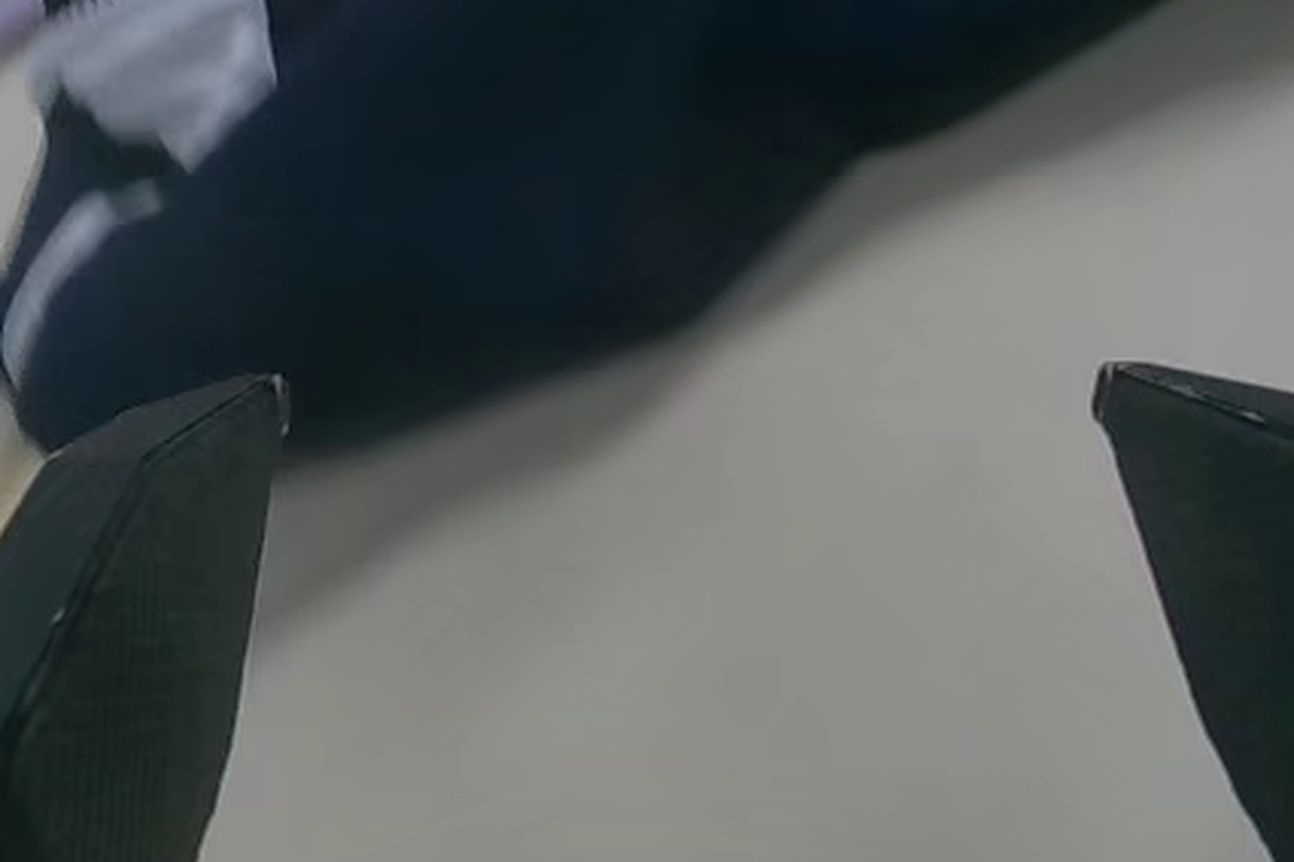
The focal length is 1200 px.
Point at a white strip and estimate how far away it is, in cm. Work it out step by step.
Location: (95, 217)
Edge pixels: (0, 350), (131, 187)
Apparent size = √((131 - 0)² + (350 - 187)²) = 209 px
Physical size ≈ 3.9 cm
Depth = focal length × physical size / apparent size = 1200 × 3.9 / 209 = 22.4 cm
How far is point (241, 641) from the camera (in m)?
0.09
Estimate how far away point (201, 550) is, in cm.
8.1
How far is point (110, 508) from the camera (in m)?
0.07
